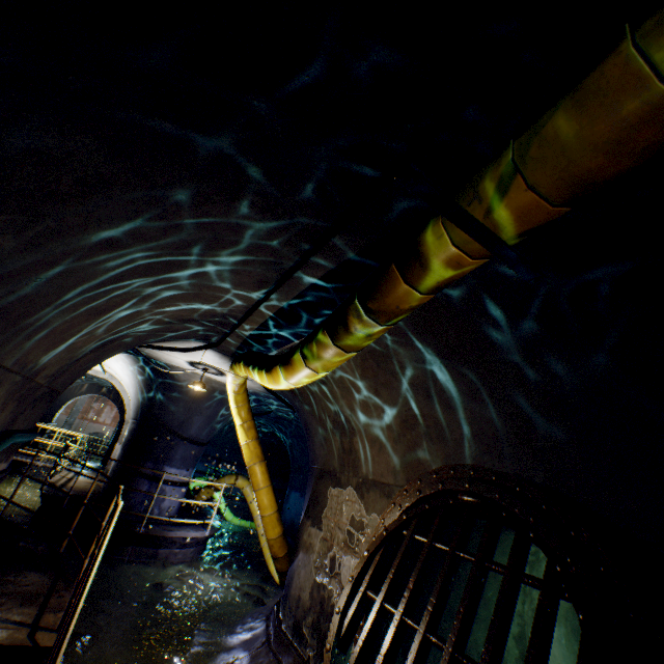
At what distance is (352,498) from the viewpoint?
206 inches

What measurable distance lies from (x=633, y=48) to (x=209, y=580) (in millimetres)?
10810

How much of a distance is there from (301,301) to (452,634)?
3.25 metres

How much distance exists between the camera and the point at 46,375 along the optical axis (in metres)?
3.68

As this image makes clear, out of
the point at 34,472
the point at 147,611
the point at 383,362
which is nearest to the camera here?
the point at 383,362

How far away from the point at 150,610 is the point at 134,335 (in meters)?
5.62

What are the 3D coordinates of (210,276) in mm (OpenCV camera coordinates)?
(-1260, -574, 3432)

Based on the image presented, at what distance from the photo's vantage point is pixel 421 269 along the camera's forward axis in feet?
6.86

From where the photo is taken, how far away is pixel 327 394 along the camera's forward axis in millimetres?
5723

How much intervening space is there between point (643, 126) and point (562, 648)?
743 centimetres

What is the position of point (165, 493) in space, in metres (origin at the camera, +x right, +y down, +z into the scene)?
(-4.76, 4.62, 9.50)

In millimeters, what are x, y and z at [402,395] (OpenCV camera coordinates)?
(890, 811, 4219)

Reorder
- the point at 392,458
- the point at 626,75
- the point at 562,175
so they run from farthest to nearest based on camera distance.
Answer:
the point at 392,458 > the point at 562,175 > the point at 626,75

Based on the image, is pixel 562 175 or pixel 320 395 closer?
pixel 562 175

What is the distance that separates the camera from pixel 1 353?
8.18ft

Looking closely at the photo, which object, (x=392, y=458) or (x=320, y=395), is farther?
(x=320, y=395)

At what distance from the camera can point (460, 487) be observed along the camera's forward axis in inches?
136

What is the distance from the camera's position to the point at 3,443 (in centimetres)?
336

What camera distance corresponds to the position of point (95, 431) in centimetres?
3147

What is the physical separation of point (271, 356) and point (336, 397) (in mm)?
1688

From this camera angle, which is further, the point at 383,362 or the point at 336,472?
the point at 336,472

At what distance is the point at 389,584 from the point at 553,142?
4030 mm

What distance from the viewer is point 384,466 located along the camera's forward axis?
15.5ft
